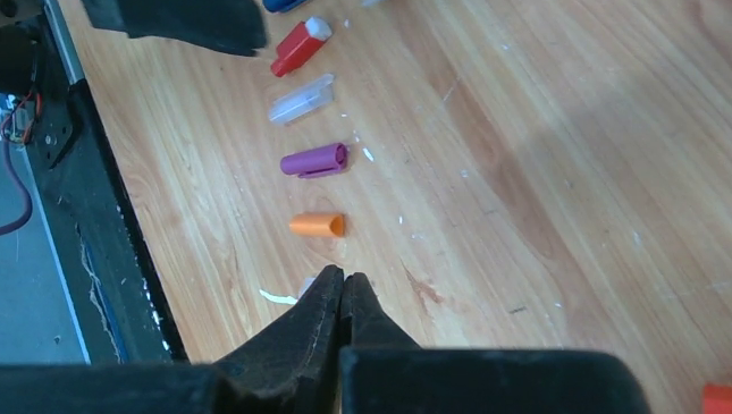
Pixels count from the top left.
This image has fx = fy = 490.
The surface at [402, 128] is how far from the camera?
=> 24.1 centimeters
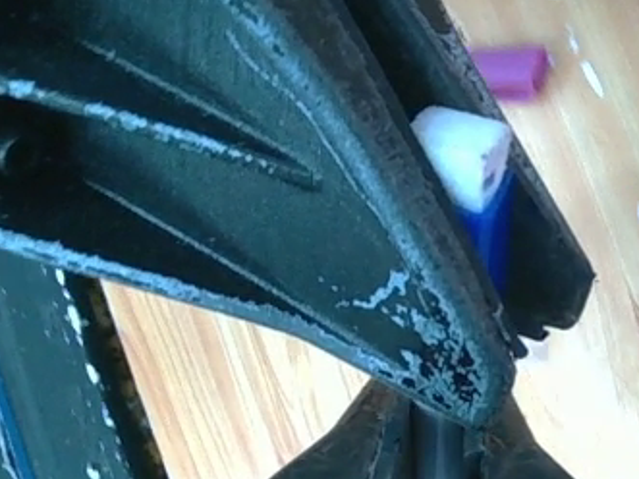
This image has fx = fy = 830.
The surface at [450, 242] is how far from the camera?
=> 9.5 centimeters
